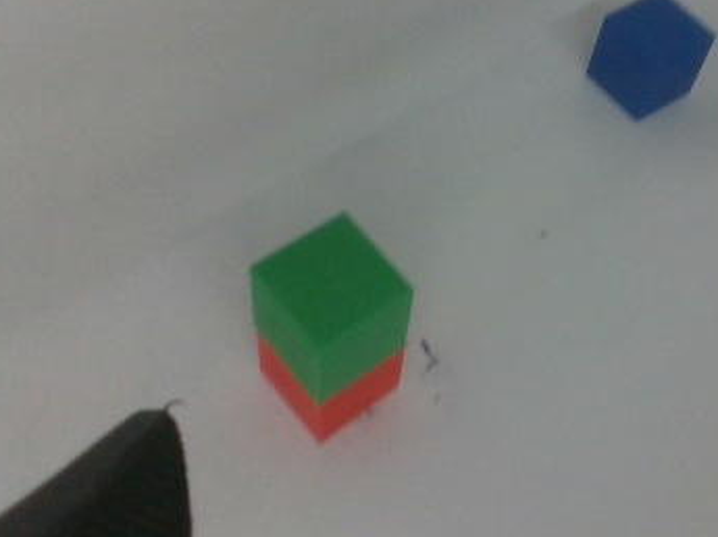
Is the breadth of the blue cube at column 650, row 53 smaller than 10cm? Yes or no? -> Yes.
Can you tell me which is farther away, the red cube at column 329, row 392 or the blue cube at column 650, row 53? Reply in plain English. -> Of the pair the red cube at column 329, row 392 and the blue cube at column 650, row 53, the one farther out is the blue cube.
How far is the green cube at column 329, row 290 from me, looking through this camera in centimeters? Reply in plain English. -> The scene depth at the green cube at column 329, row 290 is 40.2cm.
